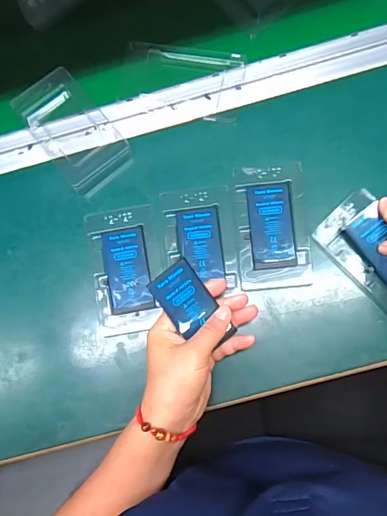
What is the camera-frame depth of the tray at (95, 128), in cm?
43.5
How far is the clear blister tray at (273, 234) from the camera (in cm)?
42.0
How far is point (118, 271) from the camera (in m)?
0.420
